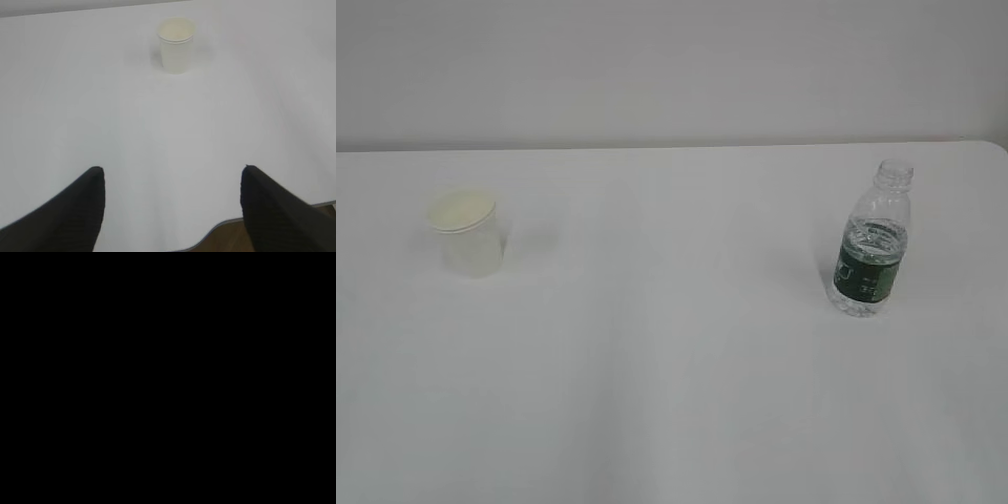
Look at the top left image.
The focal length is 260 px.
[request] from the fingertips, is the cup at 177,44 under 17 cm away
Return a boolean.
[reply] false
